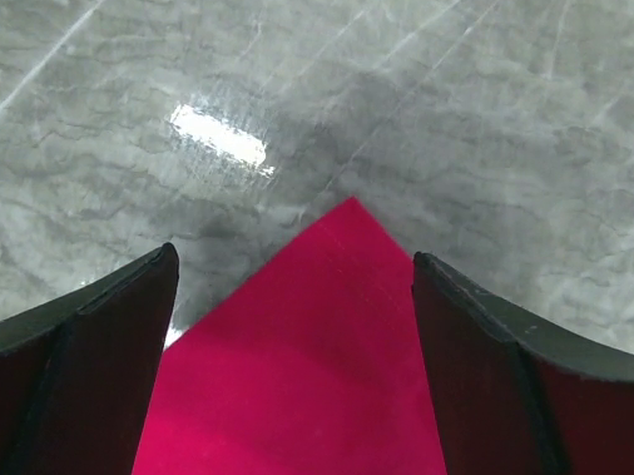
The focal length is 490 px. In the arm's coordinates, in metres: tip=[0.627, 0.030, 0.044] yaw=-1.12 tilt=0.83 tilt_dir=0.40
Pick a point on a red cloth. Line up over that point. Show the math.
Red cloth: at (291, 396)
Where the gripper would land: (292, 249)
Gap right in the picture ≈ 0.000 m
Gap up in the picture ≈ -0.055 m
Picture right, in the arm's axes = (cos(yaw), sin(yaw)) = (cos(-1.12), sin(-1.12)) = (0.436, -0.900)
Picture up, in the arm's axes = (-sin(yaw), cos(yaw)) = (0.900, 0.436)
Move = gap right · picture right + gap up · picture up = 0.000 · (0.436, -0.900) + (-0.055) · (0.900, 0.436) = (-0.050, -0.024) m
Target = tip + move = (0.627, 0.030) + (-0.050, -0.024) = (0.577, 0.006) m
Length of the move = √((-0.050)² + (-0.024)²) = 0.055 m
Lined up before moving (within 0.02 m)? 0.055 ≥ 0.02, so no
